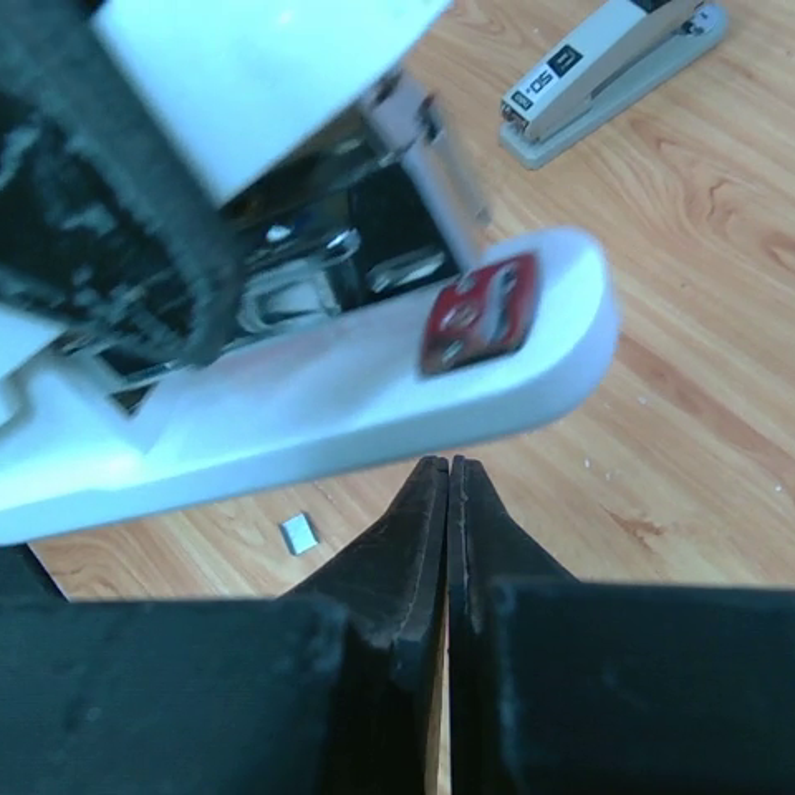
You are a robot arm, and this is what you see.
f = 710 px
est. distance the red label seen at (479, 312) to the grey stapler seen at (605, 58)	0.34m
nearer to lens (the grey stapler / the red label)	the red label
